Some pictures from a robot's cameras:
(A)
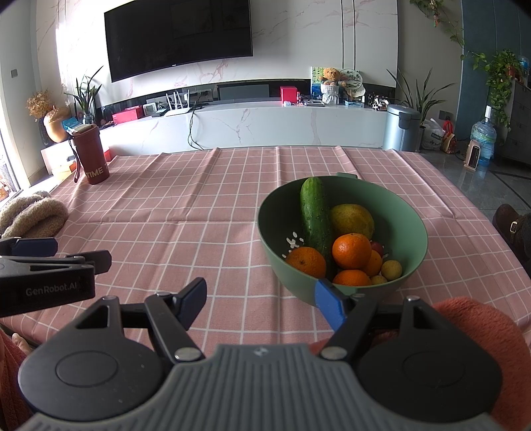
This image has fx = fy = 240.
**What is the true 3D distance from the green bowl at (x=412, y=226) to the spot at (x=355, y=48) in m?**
1.86m

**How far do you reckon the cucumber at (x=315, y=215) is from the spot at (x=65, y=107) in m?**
2.54m

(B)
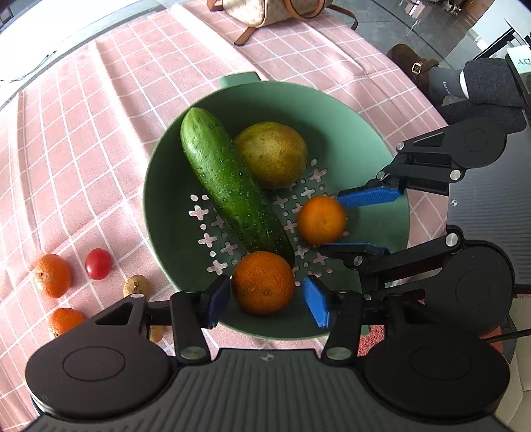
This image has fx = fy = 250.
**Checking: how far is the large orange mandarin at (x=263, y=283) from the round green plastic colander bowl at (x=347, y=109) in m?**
0.15m

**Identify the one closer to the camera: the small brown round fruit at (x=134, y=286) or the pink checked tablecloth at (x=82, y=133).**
The small brown round fruit

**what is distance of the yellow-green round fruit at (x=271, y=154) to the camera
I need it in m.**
0.18m

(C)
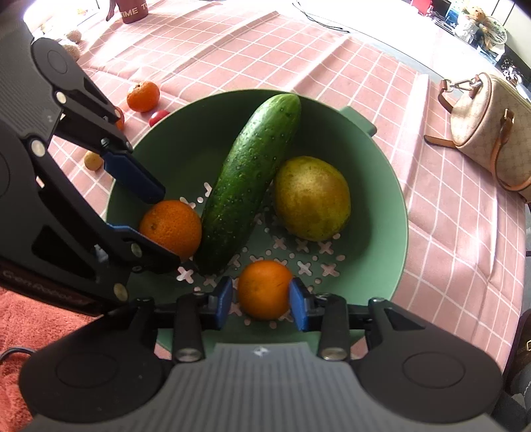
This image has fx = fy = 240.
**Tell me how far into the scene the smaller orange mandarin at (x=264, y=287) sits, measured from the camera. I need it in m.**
0.14m

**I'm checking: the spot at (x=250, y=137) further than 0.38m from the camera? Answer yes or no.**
No

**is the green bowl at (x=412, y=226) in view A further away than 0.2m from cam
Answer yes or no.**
Yes

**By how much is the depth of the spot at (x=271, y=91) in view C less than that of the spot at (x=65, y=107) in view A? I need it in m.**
1.41m

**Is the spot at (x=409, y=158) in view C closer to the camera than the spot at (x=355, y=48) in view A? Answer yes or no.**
Yes

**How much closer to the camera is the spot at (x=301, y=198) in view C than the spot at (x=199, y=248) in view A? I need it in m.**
0.18m

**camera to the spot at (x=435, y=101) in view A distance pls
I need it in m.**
1.38m

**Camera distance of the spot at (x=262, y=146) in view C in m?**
0.16m

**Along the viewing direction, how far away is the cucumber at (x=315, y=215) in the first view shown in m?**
0.28m

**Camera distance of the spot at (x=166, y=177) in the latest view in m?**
0.18m

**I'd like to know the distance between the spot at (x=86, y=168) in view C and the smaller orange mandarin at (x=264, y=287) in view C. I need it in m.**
0.25m

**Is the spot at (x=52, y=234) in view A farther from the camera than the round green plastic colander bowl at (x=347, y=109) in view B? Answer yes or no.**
Yes

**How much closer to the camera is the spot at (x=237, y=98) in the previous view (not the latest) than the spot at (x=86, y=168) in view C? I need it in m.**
0.05m

